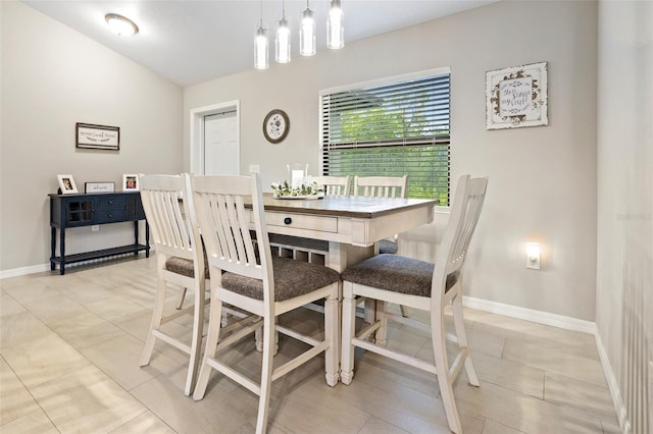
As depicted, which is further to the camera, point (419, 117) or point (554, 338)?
point (419, 117)

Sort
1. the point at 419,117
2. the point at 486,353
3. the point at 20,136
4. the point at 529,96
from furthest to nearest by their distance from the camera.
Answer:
1. the point at 20,136
2. the point at 419,117
3. the point at 529,96
4. the point at 486,353

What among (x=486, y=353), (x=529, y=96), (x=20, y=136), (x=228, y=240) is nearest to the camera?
(x=228, y=240)

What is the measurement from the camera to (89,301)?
291cm

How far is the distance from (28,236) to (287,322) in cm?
324

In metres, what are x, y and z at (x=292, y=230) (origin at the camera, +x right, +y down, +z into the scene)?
(-0.16, 0.07, 1.67)

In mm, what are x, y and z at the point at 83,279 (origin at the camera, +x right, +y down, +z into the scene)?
(-2478, 639, 3531)

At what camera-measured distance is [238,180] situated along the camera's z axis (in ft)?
4.25

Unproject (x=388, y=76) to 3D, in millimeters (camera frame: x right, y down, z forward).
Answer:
(550, -1251, 3092)

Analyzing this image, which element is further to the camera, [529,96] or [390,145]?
[390,145]

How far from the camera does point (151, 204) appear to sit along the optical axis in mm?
1831

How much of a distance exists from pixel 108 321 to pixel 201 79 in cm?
342

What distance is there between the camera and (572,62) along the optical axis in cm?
229

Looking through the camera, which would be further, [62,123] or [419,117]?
[62,123]

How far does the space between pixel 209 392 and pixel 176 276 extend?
2.01ft

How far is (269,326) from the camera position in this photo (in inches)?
54.3

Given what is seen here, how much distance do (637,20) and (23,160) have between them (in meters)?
4.94

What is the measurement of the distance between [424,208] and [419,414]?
40.5 inches

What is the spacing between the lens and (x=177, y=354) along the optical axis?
2045 millimetres

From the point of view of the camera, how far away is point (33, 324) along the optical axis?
8.00 feet

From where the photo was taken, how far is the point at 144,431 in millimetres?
1415

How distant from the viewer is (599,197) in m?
2.19

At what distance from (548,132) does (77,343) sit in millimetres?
3383
